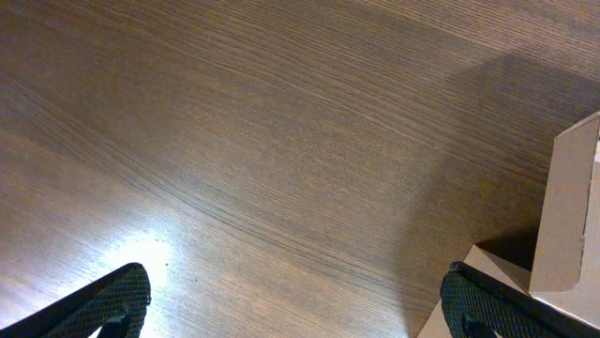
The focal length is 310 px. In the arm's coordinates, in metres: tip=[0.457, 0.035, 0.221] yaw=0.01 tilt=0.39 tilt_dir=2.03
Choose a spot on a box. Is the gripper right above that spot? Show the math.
Box: pixel (565, 273)
Spot straight below the gripper: (338, 178)
Offset right in the picture ~ 0.149 m
Offset up in the picture ~ -0.038 m
Picture right, in the arm's axes = (cos(yaw), sin(yaw)) = (cos(0.01), sin(0.01)) = (1.000, 0.010)
Picture up, in the arm's axes = (-sin(yaw), cos(yaw)) = (-0.010, 1.000)
Move = offset right * picture right + offset up * picture up = 0.149 * (1.000, 0.010) + (-0.038) * (-0.010, 1.000) = (0.149, -0.037) m
Goal = tip + move = (0.457, 0.035) + (0.149, -0.037) = (0.606, -0.002) m
Distance to move = sqrt(0.149**2 + (-0.037)**2) = 0.154 m
Lined up (within 0.02 m)? 0.154 >= 0.02, so no
